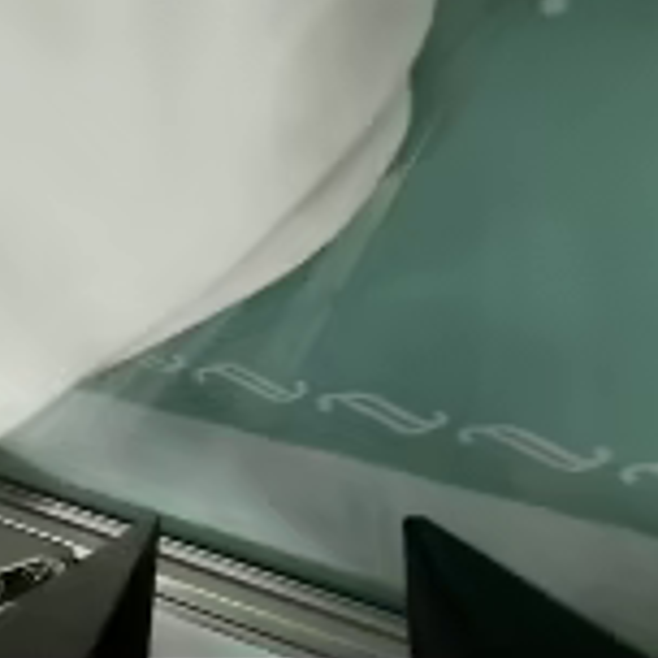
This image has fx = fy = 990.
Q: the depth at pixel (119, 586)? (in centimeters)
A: 15.8
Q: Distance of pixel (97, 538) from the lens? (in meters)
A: 0.460
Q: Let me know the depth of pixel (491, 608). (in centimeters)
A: 15.0
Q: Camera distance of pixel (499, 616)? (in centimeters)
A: 14.6
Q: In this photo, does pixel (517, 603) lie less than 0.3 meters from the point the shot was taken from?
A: Yes
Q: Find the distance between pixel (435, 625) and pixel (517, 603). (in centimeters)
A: 2.8
